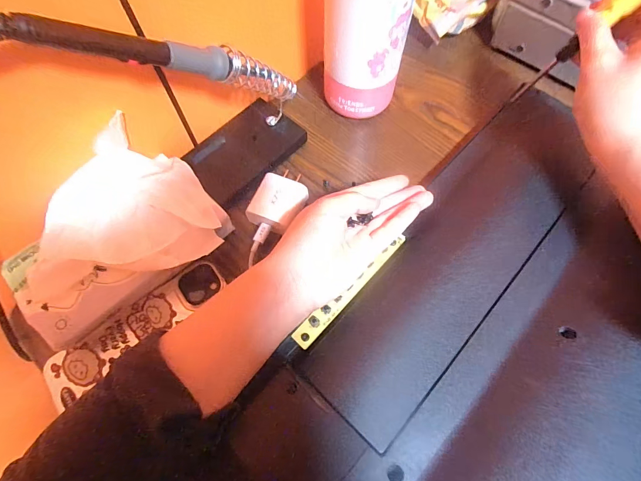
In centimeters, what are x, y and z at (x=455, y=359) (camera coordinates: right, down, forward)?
(8.8, 7.7, 22.1)

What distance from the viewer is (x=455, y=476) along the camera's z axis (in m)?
0.19

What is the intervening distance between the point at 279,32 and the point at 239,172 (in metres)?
0.14

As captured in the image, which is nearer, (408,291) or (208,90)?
(408,291)

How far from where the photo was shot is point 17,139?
0.712ft

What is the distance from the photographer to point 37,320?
0.23m

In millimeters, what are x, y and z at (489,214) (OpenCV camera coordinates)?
(136, -21, 273)

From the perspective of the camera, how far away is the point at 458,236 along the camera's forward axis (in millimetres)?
269

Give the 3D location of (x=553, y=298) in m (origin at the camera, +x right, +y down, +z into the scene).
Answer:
(0.158, 0.039, 0.231)

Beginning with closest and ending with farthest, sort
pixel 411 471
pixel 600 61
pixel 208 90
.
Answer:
pixel 411 471 < pixel 600 61 < pixel 208 90

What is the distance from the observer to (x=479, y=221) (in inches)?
10.68

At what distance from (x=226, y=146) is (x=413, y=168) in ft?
0.60

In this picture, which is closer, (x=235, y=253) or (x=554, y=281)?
(x=554, y=281)

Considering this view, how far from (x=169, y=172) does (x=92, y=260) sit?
8.4 cm

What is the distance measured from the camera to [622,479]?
17.8cm

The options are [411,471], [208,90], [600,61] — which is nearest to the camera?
[411,471]

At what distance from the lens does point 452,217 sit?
28.0cm

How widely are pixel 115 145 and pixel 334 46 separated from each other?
19.4 centimetres

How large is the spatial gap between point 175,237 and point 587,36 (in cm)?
33.0

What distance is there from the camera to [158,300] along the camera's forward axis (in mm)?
271

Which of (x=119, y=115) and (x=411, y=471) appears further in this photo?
(x=119, y=115)

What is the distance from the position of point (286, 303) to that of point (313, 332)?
0.172 ft

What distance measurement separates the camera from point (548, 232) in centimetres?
25.3
